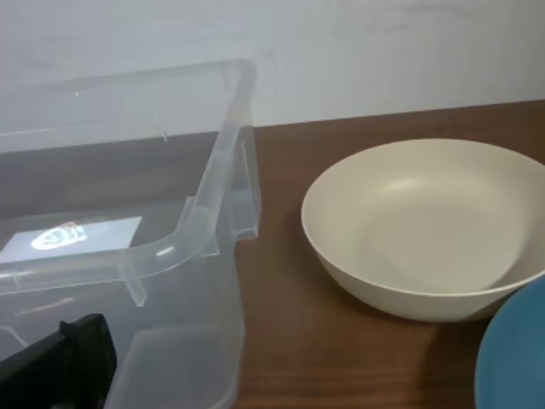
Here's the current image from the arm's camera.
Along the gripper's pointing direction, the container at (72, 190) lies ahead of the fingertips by thirty-three centimetres.
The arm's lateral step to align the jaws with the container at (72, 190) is twenty-six centimetres to the left.
